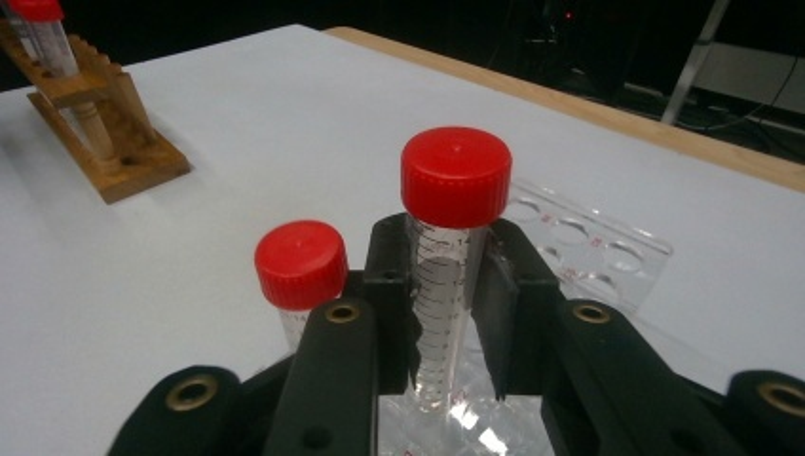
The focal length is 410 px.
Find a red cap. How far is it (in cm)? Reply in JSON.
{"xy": [300, 253], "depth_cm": 9.3}
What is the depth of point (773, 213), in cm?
30.6
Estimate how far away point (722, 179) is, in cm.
34.1
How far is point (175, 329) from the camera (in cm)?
22.9
